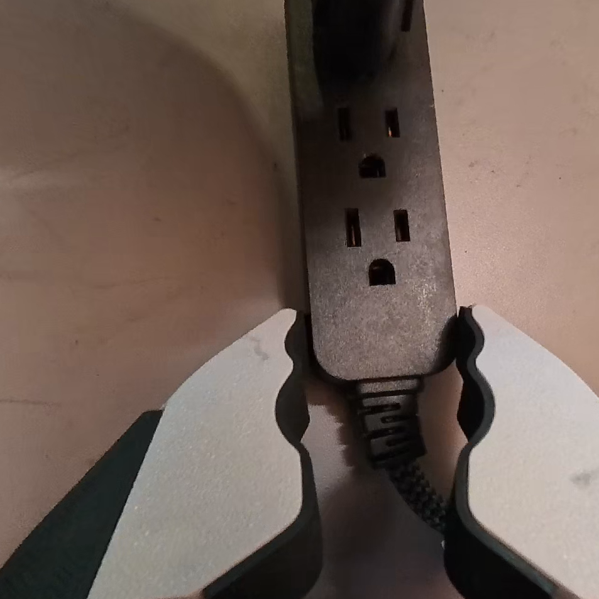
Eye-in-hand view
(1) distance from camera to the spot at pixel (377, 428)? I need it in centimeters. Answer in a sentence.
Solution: Looking through the camera, the spot at pixel (377, 428) is about 12.6 centimeters away.
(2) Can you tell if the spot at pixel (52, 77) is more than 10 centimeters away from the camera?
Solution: Yes.
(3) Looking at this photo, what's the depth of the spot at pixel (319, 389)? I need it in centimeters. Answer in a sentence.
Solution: The distance from the camera to the spot at pixel (319, 389) is 14.6 centimeters.
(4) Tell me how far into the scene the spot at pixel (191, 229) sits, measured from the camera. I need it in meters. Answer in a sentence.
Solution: The z-distance from the camera to the spot at pixel (191, 229) is 0.156 meters.
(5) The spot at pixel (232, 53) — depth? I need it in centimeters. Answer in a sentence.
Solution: The camera sees the spot at pixel (232, 53) at a depth of 16.9 centimeters.
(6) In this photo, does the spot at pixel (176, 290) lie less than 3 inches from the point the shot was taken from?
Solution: No.
